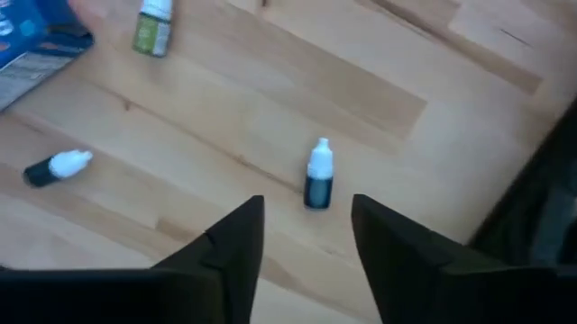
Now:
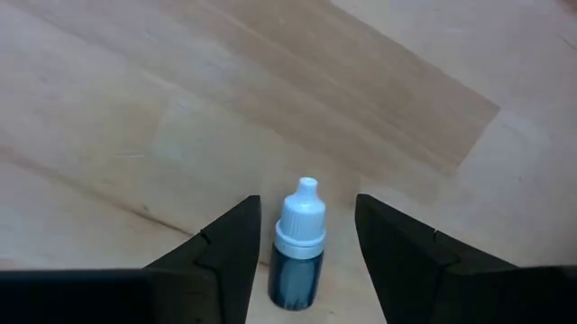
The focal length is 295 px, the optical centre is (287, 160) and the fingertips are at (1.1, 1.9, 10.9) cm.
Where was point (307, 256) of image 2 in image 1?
[324, 177]
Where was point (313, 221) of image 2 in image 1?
[326, 159]
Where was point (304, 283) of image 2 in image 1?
[322, 193]
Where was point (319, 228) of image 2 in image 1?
[330, 163]
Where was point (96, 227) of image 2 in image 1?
[216, 167]
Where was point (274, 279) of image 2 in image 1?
[307, 192]
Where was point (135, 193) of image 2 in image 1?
[237, 148]
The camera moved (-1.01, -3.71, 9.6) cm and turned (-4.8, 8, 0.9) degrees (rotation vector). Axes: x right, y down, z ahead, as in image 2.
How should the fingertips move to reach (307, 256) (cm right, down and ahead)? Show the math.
Same point in image 1: (324, 177)
Lens distortion: small
Without the rotation = (324, 177) rotated by (4.8, -8, -0.9) degrees = (283, 152)
Parallax in y = 152 - 256 = -104 px
Pixels from centre = 152 - 160 = -8 px
Depth = (focal length × move down - pixels from centre × move ahead) / parallax = (295 × (-3.71) - (-8) × 9.6) / (-104) = (-1094.45 - (-76.8)) / (-104) = -1017.65 / (-104) = 9.8 cm
Right of the camera = (x - centre x) × depth / focal length = (307 - 287) × 9.8 / 295 = 0.7 cm
Down from the camera = (y - centre y) × depth / focal length = (256 - 160) × 9.8 / 295 = 3.2 cm
Offset = (right, down, depth) - fingertips = (0.7, 3.2, 9.8) - (1.1, 1.9, 10.9) = (-0.4, 1.3, -1.1) cm
Between the fingers? yes
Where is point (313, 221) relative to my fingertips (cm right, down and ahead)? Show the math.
Same point in image 1: (326, 159)
Lens distortion: small
Without the rotation = (326, 159) rotated by (4.8, -8, -0.9) degrees = (284, 134)
Parallax in y = 134 - 221 = -87 px
Pixels from centre = 134 - 160 = -26 px
Depth = (focal length × move down - pixels from centre × move ahead) / parallax = (295 × (-3.71) - (-26) × 9.6) / (-87) = (-1094.45 - (-249.6)) / (-87) = -844.85 / (-87) = 9.7 cm
Right of the camera = (x - centre x) × depth / focal length = (313 - 287) × 9.7 / 295 = 0.9 cm
Down from the camera = (y - centre y) × depth / focal length = (221 - 160) × 9.7 / 295 = 2.0 cm
Offset = (right, down, depth) - fingertips = (0.9, 2.0, 9.7) - (1.1, 1.9, 10.9) = (-0.2, 0.1, -1.2) cm
Between the fingers? yes
